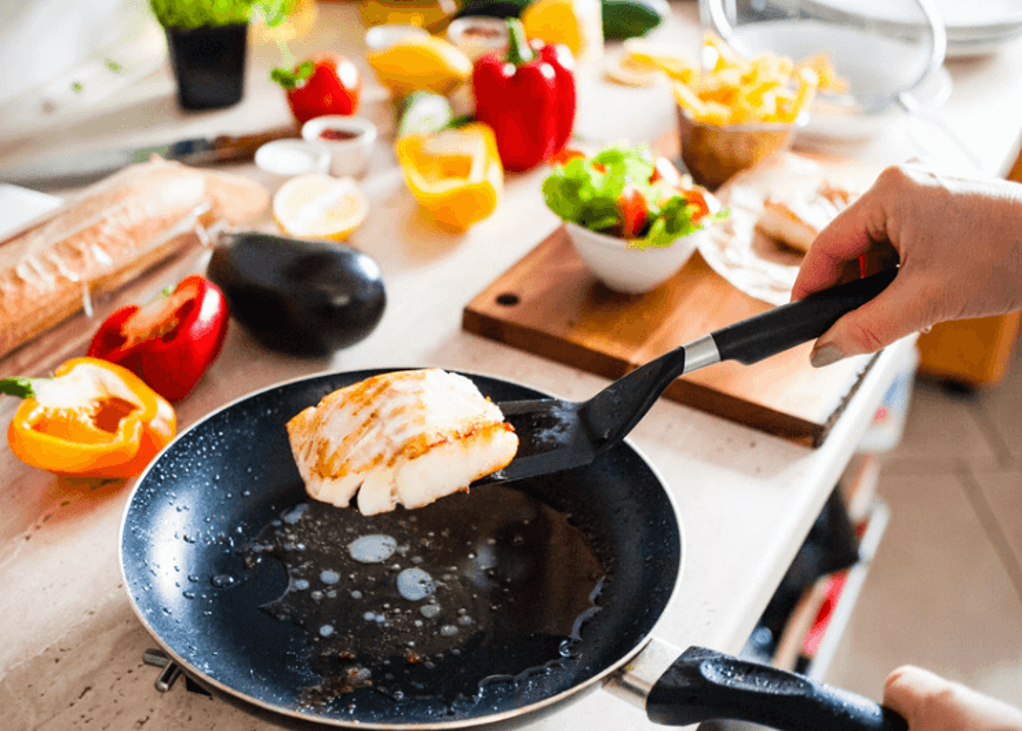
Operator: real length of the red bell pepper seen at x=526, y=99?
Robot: approximately 5 in
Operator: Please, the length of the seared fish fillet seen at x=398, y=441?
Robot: approximately 5 in
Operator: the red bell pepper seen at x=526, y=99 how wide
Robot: approximately 3 in
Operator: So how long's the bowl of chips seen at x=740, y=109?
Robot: approximately 5 in
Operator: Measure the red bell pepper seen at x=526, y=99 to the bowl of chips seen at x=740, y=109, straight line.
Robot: approximately 7 in
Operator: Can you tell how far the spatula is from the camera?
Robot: approximately 29 in
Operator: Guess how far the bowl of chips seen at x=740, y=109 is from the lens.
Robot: approximately 42 in
